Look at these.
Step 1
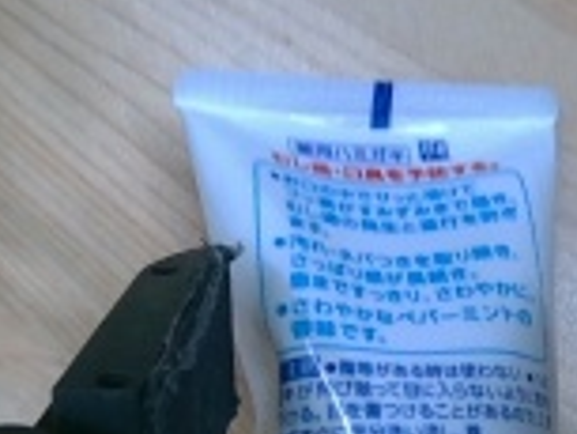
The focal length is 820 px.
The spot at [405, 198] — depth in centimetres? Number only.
12.3
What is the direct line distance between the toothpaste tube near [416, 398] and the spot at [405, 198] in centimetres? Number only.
3.5
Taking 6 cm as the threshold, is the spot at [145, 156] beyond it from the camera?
Yes
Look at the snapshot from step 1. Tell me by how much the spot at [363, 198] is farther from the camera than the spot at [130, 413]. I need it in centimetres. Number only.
5.2
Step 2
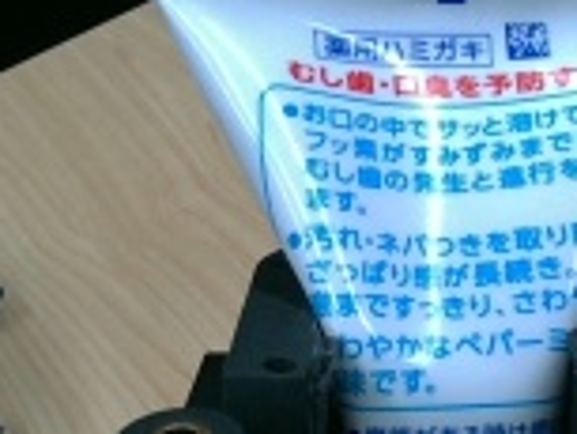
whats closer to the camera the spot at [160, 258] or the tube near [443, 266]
tube near [443, 266]
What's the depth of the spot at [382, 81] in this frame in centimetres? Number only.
8.4
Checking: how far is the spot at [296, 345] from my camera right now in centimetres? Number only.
8.0
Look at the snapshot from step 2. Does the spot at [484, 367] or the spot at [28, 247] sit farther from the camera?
spot at [28, 247]
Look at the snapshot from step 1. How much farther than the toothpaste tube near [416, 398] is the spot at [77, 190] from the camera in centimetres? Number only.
4.3
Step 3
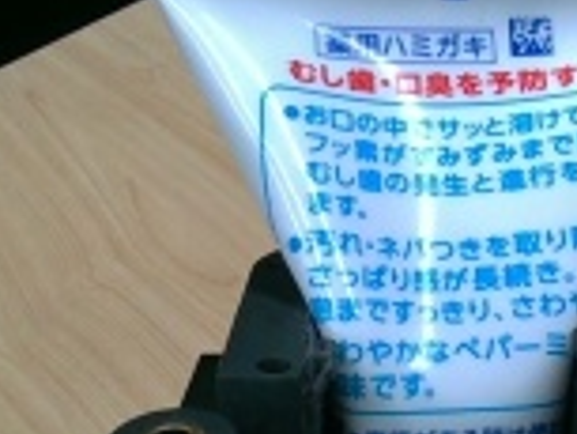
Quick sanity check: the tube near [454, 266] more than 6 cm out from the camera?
Yes
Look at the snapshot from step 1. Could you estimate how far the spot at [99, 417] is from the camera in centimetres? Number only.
7.1
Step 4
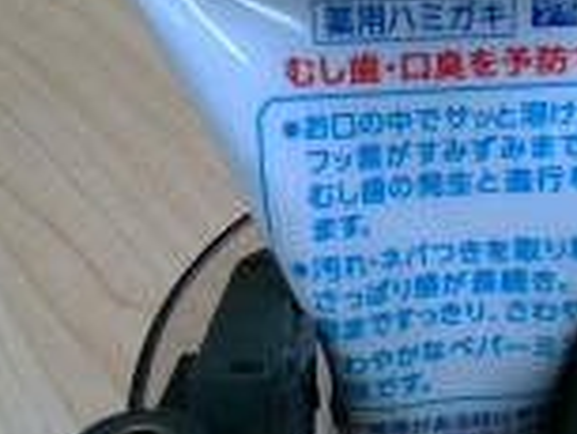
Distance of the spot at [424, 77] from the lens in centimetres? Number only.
7.6
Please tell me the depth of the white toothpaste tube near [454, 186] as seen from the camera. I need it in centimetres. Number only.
7.9
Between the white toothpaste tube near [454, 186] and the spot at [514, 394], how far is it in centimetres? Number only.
2.4
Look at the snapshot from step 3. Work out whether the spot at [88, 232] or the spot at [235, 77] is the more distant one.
spot at [88, 232]
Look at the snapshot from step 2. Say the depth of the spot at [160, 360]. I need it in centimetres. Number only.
36.0
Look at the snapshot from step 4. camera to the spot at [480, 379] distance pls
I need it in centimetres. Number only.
8.4
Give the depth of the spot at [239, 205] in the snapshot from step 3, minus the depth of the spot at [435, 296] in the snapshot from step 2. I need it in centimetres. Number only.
32.3
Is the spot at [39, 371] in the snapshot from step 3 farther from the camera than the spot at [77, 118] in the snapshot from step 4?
Yes
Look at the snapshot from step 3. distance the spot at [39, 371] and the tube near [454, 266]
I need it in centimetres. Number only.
30.0
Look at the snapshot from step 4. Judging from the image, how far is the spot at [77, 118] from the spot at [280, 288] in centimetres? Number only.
20.6
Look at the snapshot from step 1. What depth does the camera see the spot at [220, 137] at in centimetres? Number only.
12.3
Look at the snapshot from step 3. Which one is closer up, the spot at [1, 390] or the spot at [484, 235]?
spot at [484, 235]
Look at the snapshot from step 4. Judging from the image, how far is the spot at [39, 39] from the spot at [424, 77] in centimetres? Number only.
25.7
